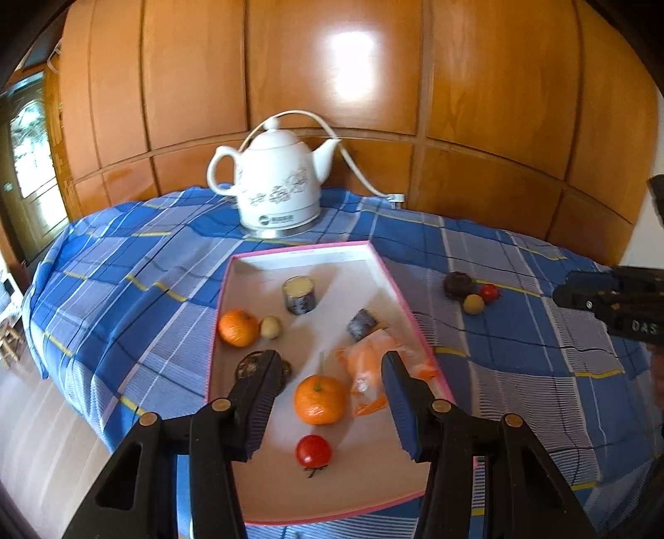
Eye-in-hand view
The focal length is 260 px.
Between the pink tray at pixel (416,333) and the spot at (249,196), the nearer to the camera turns out to be the pink tray at pixel (416,333).
The distance from the pink-rimmed tray at pixel (269,366) to the spot at (221,330) is 14cm.
The camera is separated from the orange at pixel (320,399) by 17cm.
The direct distance between the pink tray at pixel (416,333) and the tomato at pixel (313,451) works out to 14cm.
Checking the spot at (221,330) against the pink-rimmed tray at pixel (269,366), the farther from the camera turns out to be the spot at (221,330).
